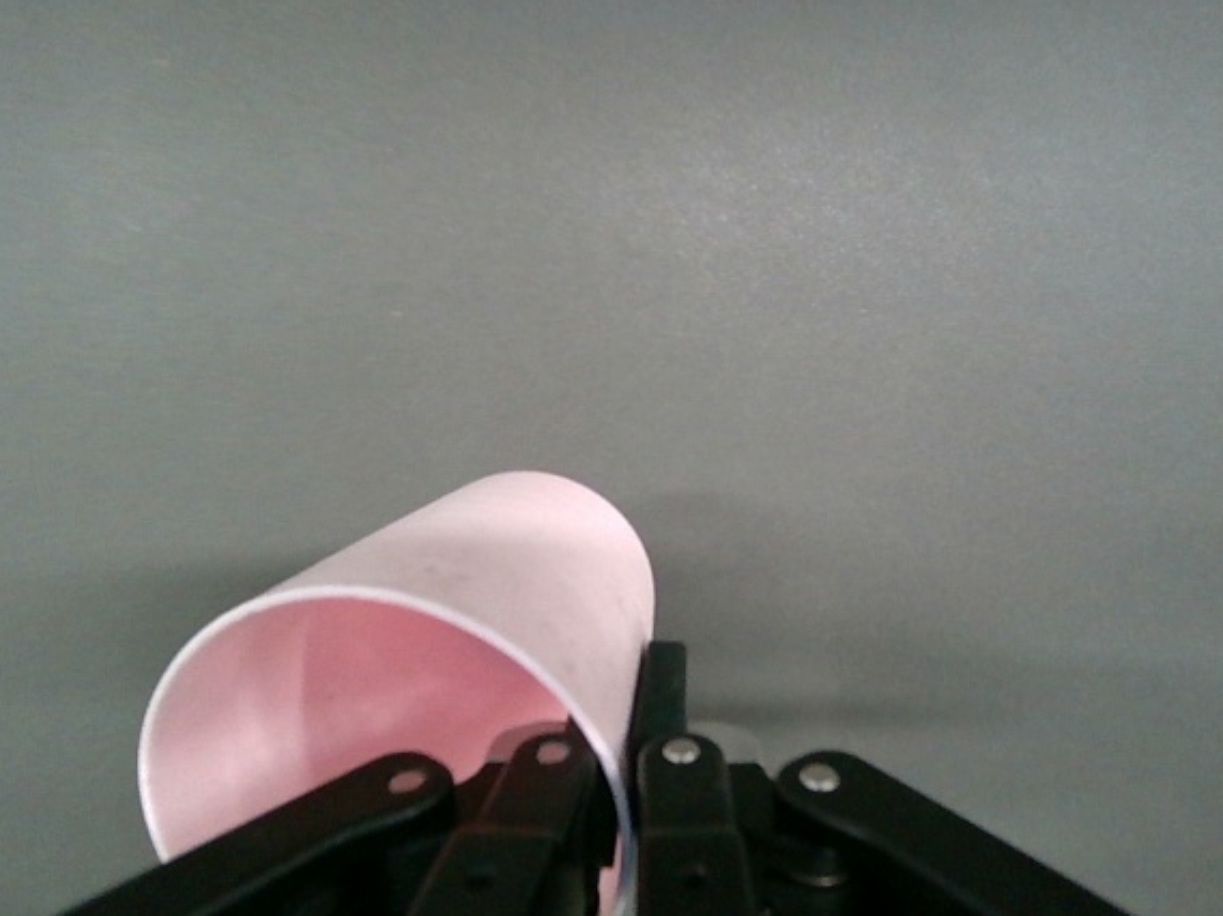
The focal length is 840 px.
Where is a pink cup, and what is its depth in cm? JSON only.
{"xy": [493, 611], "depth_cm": 13.9}
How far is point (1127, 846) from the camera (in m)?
0.243
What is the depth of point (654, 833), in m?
0.095
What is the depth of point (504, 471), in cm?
23.4
